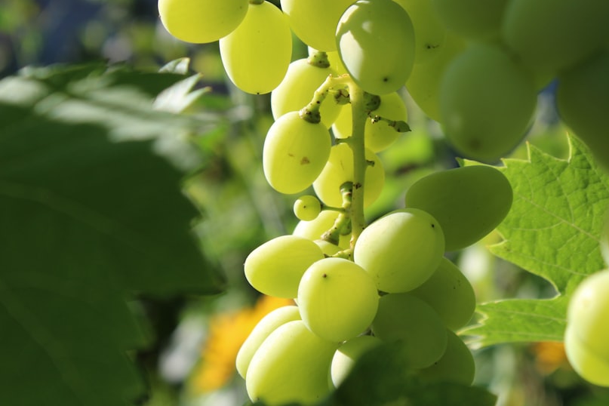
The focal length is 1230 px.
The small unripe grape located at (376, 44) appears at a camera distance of 215 millimeters.
